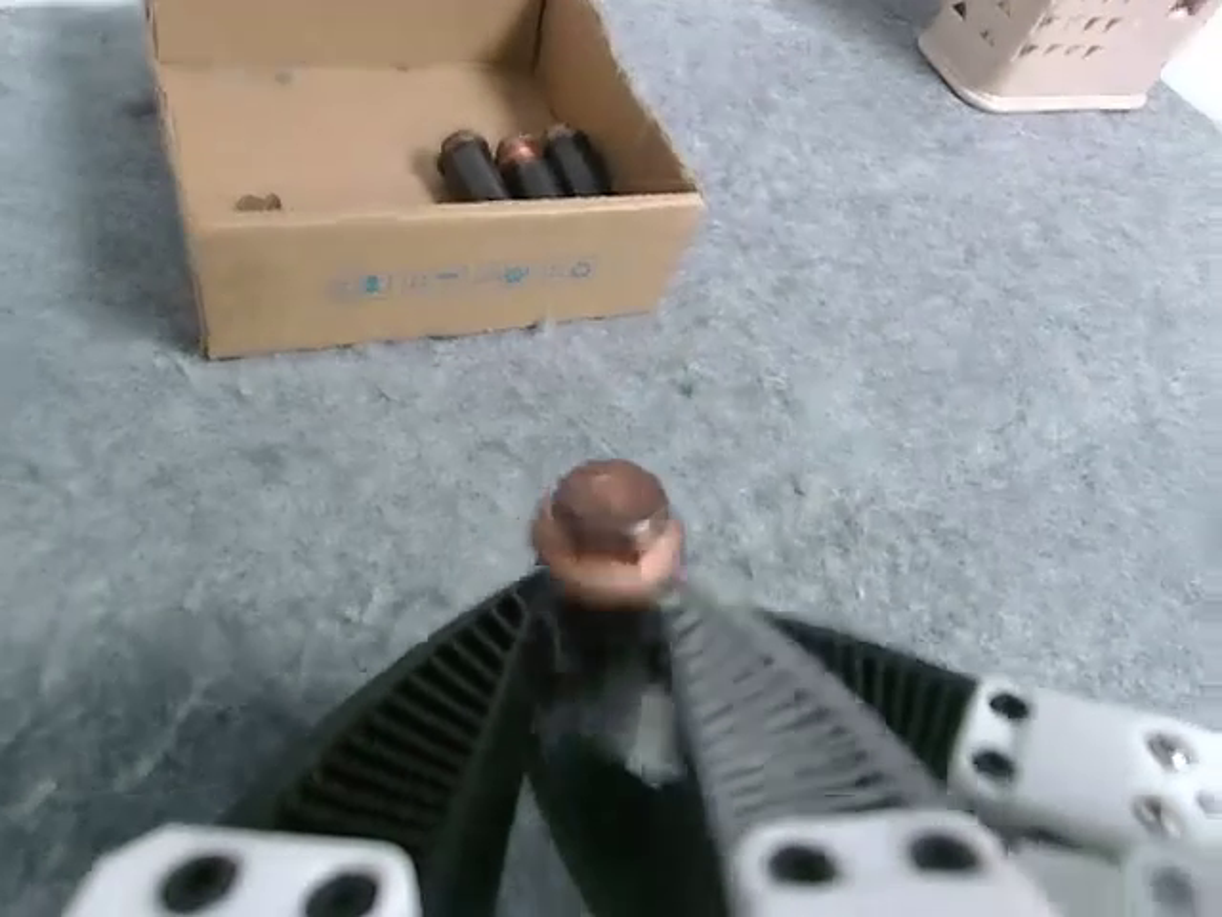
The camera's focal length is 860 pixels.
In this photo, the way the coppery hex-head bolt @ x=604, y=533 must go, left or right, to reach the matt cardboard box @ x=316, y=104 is left.
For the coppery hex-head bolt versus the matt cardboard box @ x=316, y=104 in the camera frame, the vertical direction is down.
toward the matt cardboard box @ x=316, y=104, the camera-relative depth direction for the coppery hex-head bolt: farther
